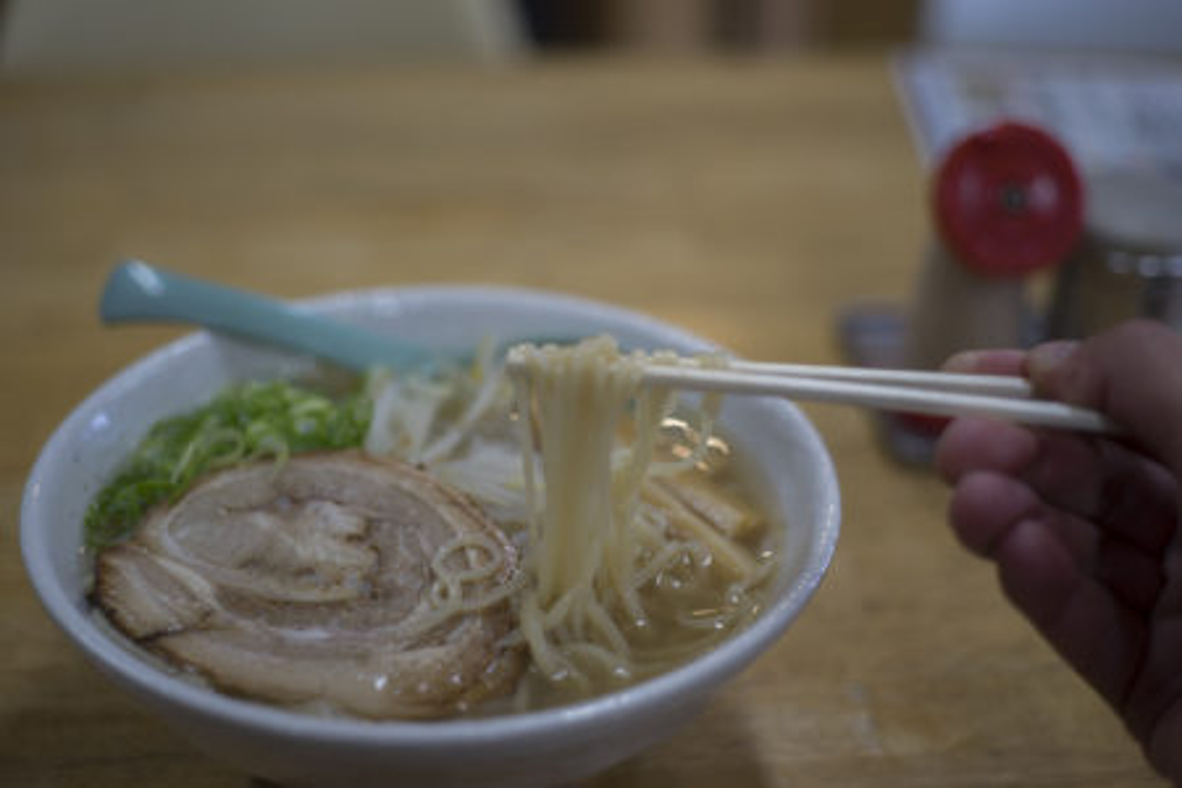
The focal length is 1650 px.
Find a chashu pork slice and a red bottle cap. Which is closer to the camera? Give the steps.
Chashu pork slice: pixel (321, 589), depth ≈ 41.3 cm
Red bottle cap: pixel (1007, 200), depth ≈ 53.3 cm
Depths: 41.3 < 53.3
Closer to the camera: chashu pork slice
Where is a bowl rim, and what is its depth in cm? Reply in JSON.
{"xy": [463, 726], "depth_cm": 35.6}
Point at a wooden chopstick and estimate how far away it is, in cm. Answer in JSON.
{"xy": [875, 390], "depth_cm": 39.3}
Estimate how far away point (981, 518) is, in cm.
38.2
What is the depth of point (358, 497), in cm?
44.3
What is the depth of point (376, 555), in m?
0.426
